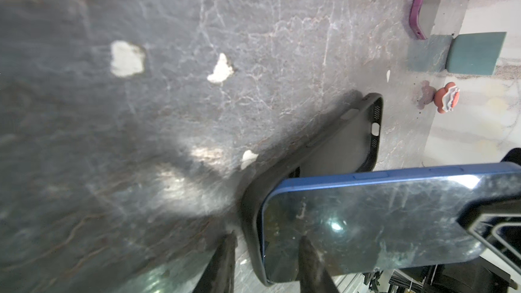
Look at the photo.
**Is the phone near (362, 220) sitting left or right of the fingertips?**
Right.

